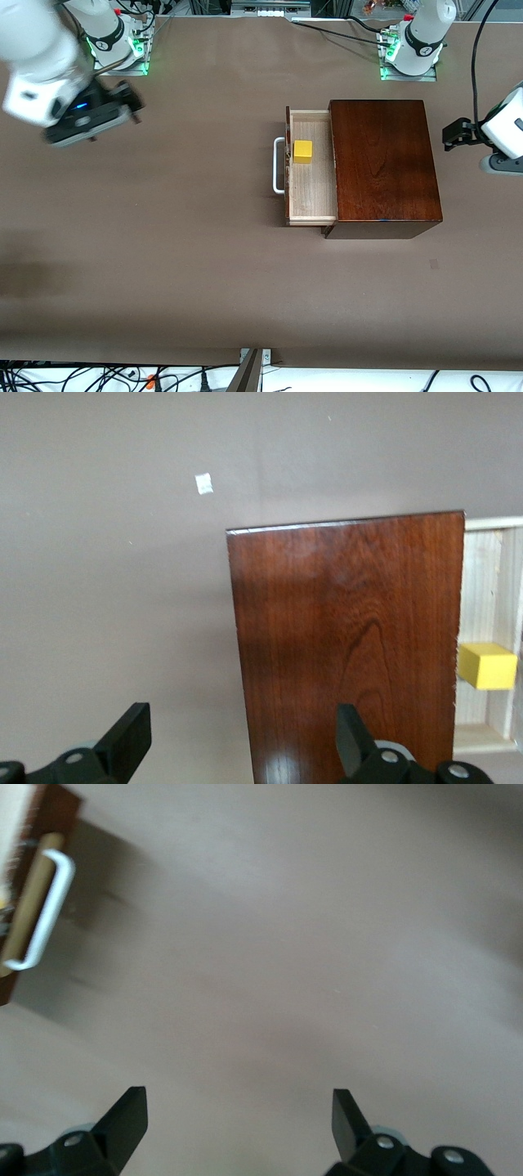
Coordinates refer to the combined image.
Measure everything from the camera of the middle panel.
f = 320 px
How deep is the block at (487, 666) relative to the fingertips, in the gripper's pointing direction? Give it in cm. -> 24.7 cm.
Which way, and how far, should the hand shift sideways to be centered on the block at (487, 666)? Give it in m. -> Right 0.305 m.
